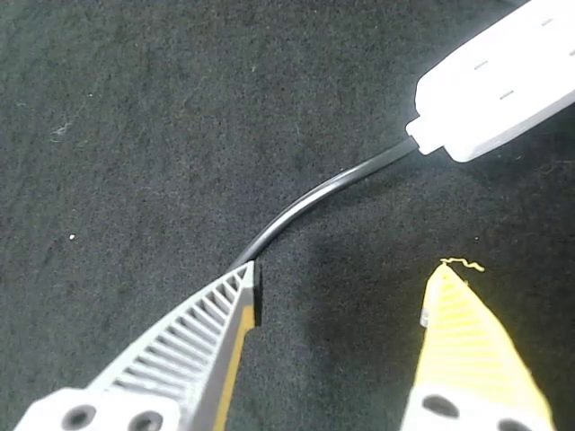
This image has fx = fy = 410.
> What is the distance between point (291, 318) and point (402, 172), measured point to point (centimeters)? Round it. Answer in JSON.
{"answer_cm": 6}
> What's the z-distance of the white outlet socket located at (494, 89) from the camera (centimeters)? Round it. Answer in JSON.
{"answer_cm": 12}
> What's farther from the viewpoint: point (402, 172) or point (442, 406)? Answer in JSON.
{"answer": "point (402, 172)"}
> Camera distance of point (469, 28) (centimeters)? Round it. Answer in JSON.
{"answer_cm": 14}
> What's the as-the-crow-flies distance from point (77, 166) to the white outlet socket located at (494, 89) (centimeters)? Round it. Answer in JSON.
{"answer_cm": 16}
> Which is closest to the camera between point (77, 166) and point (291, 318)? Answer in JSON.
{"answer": "point (291, 318)"}
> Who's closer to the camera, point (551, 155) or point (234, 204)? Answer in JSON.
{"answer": "point (551, 155)"}
